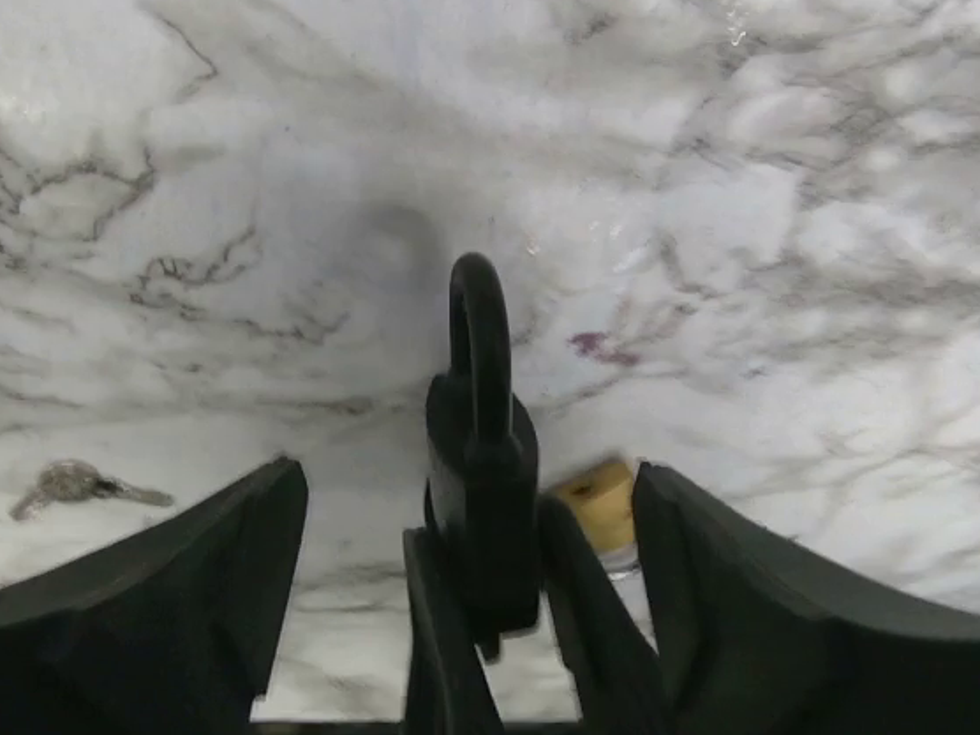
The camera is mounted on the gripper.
Input: Does a rightward nudge carry the tiny silver-grey metal key at column 71, row 480 toward the centre or away from the centre of the image?
Output: Toward the centre
Input: Which way could the tiny silver-grey metal key at column 71, row 480 slide in the image and risk hitting the black padlock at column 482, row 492, left or right?
Output: Right
